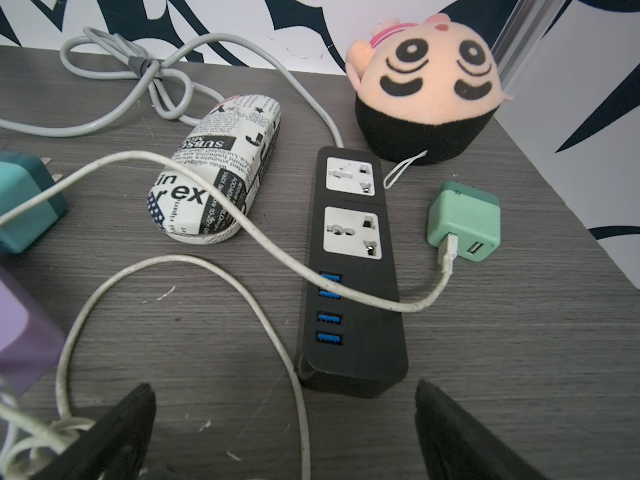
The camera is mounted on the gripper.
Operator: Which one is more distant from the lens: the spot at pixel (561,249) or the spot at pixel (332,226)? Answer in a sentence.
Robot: That would be the spot at pixel (561,249).
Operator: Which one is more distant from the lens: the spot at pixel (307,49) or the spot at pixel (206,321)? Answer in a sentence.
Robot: That would be the spot at pixel (307,49).
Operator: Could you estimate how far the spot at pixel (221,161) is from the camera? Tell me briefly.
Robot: 0.177 m.
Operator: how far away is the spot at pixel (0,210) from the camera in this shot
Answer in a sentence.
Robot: That's 0.128 m.
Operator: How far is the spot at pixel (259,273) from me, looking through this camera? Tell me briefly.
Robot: About 0.173 m from the camera.
